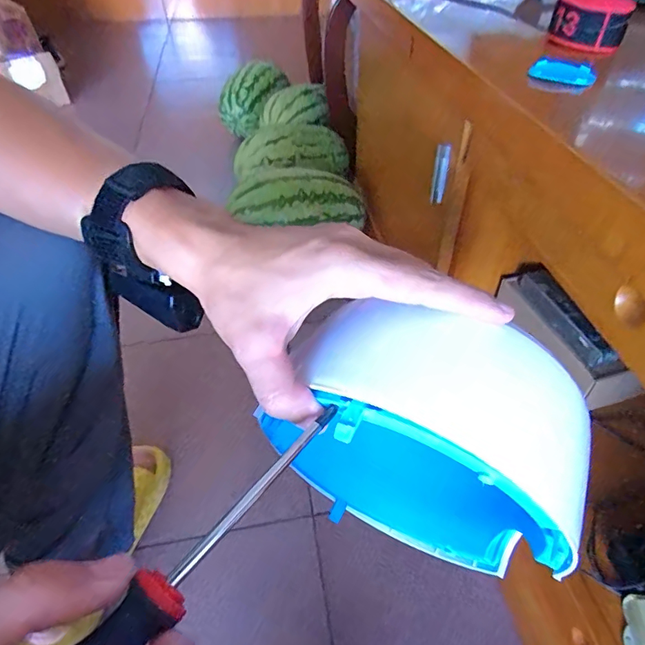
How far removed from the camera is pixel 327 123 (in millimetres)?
1320

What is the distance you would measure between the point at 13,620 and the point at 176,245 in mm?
180

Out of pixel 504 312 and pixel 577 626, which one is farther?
pixel 577 626

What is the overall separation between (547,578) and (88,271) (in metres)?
0.513

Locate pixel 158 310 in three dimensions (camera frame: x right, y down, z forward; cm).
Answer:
(-11.4, -0.8, 32.2)

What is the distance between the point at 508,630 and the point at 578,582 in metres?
0.134

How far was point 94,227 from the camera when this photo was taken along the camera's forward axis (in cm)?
27.8

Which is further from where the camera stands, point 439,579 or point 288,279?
point 439,579

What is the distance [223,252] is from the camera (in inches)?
9.84

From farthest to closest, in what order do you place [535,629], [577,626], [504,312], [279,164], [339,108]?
[339,108] > [279,164] > [535,629] > [577,626] > [504,312]

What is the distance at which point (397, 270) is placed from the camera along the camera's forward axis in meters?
0.227

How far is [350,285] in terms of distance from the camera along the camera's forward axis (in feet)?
0.752

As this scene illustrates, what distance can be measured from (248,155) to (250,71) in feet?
1.743

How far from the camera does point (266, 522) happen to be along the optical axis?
2.028 feet

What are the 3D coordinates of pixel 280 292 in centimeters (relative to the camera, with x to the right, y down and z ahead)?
(-2.1, -1.5, 23.4)

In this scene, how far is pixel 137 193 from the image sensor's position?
0.263 meters

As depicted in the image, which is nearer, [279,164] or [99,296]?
[99,296]

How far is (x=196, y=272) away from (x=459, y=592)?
51.6cm

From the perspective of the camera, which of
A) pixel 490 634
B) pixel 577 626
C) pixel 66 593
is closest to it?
pixel 66 593

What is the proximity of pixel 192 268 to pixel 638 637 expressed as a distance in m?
0.489

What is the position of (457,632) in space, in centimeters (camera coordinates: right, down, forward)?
(16.2, 37.3, 51.1)

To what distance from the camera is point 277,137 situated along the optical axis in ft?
3.767

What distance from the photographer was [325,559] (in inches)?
23.14
